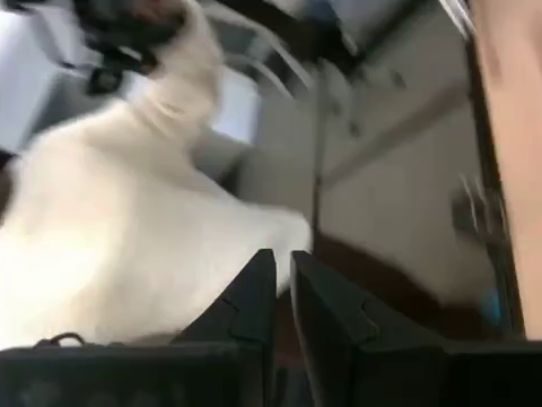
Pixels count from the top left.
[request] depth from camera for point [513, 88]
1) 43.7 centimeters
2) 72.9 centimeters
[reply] 1
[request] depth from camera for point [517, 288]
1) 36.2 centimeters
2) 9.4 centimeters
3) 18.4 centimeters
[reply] 1
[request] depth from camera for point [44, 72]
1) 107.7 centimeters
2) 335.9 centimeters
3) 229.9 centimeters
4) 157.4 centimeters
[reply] 3
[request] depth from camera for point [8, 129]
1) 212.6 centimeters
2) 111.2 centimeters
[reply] 1
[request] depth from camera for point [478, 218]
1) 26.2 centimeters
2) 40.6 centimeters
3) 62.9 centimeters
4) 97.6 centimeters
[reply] 2
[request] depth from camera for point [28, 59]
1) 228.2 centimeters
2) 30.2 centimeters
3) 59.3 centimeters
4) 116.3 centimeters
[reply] 1
